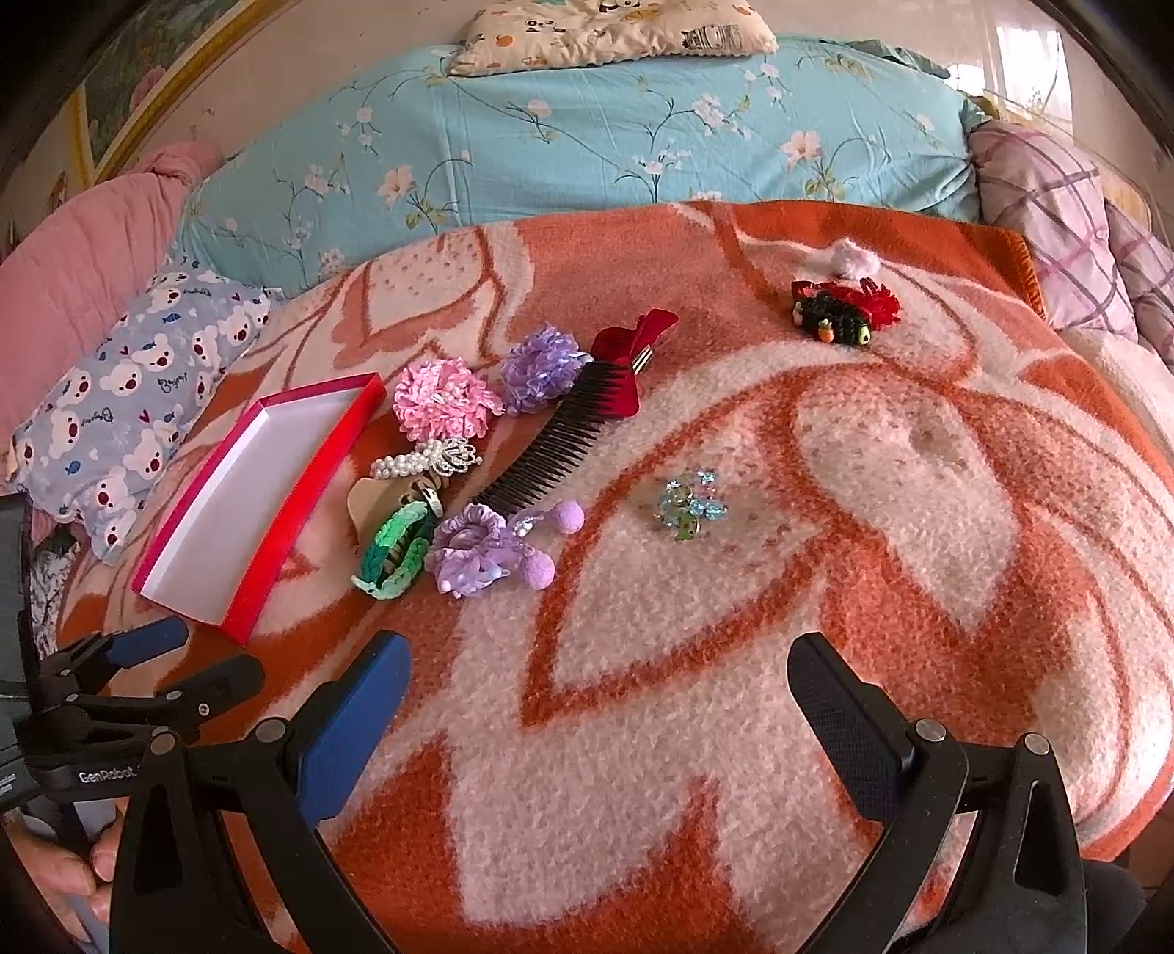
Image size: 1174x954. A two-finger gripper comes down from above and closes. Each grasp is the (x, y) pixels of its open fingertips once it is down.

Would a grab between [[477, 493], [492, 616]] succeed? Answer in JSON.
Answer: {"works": true}

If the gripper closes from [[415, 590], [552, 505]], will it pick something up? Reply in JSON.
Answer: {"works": false, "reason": "slips"}

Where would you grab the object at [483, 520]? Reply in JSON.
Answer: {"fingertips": [[420, 578], [568, 537]]}

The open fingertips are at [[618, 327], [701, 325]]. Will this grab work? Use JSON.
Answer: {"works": true}

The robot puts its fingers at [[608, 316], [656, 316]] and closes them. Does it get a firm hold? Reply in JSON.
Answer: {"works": false, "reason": "misses"}

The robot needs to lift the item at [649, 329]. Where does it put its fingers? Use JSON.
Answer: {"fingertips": [[629, 328], [689, 324]]}

